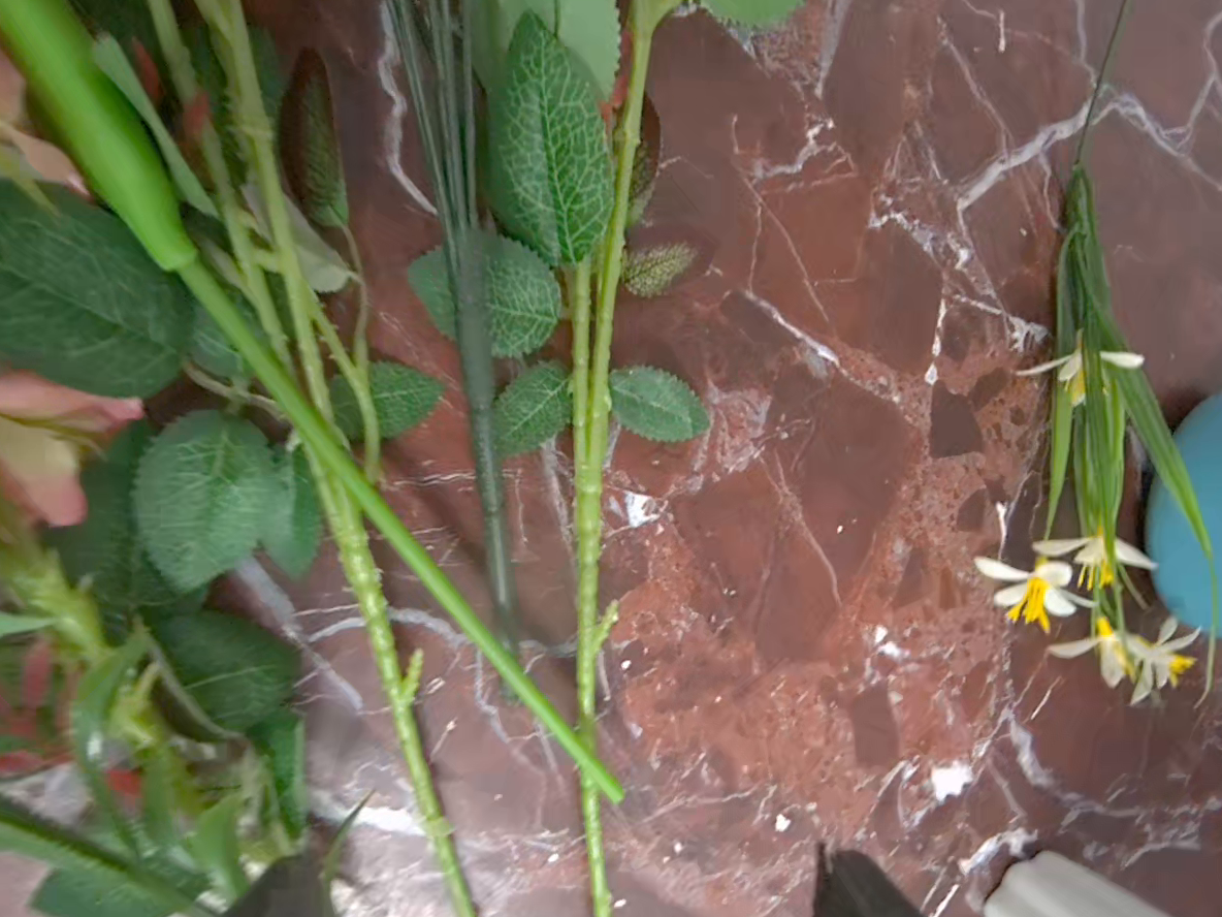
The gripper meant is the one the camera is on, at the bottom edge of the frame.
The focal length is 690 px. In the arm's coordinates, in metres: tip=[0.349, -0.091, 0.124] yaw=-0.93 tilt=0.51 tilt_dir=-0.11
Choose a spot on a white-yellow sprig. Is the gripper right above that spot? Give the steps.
White-yellow sprig: at (1092, 527)
Where the gripper would land: (430, 643)
Gap right in the image ≈ 0.232 m
Gap up in the image ≈ 0.023 m
Image right, in the arm's axes = (cos(yaw), sin(yaw)) = (cos(-0.93), sin(-0.93)) = (0.598, -0.802)
Image up, in the arm's axes = (-sin(yaw), cos(yaw)) = (0.802, 0.598)
Move = gap right × image right + gap up × image up = 0.232 × (0.598, -0.802) + 0.023 × (0.802, 0.598) = (0.157, -0.172) m
Goal = tip + move = (0.349, -0.091) + (0.157, -0.172) = (0.506, -0.263) m
Length of the move = √(0.157² + (-0.172)²) = 0.233 m
Lined up (within 0.02 m)? 0.233 ≥ 0.02, so no
